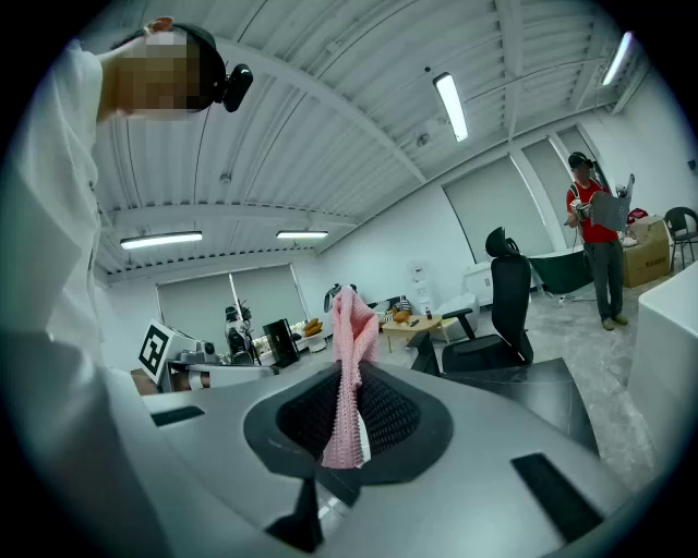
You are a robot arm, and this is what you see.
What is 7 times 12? 84.
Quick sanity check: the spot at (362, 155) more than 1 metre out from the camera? Yes
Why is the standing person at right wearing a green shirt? The shirt is actually red.
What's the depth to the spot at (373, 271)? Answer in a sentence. Along the camera's viewing axis, the spot at (373, 271) is 4.11 metres out.
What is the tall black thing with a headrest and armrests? An office chair.
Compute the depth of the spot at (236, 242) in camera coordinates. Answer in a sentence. The spot at (236, 242) lies at roughly 3.01 metres from the camera.
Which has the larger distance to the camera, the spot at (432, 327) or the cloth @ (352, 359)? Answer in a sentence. When the spot at (432, 327) and the cloth @ (352, 359) are compared by camera distance, the farther is the spot at (432, 327).
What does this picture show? A fisheye view of a bright workshop-like room, with a pink cloth at the gripper in front, a person in white close by on the left, and a person in a red shirt in the background.
